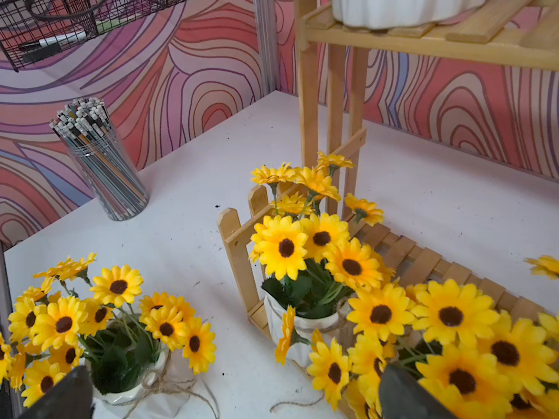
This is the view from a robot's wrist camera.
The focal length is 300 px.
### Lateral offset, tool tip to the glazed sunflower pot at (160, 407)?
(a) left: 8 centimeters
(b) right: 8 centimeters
a

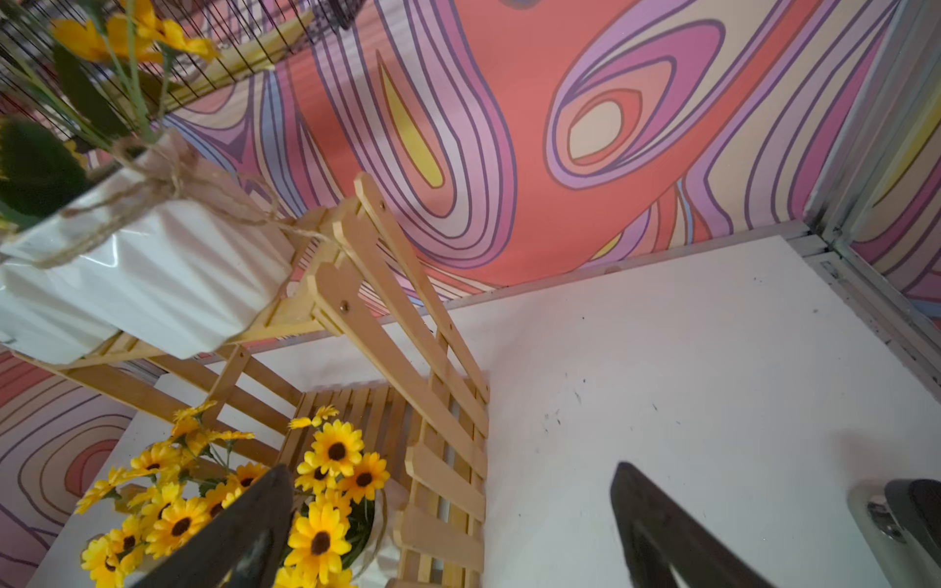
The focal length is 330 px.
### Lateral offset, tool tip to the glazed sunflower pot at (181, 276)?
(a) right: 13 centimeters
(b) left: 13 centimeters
b

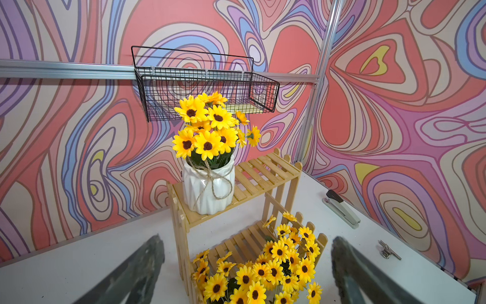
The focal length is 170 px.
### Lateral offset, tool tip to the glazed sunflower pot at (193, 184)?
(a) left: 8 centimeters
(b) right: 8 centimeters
a

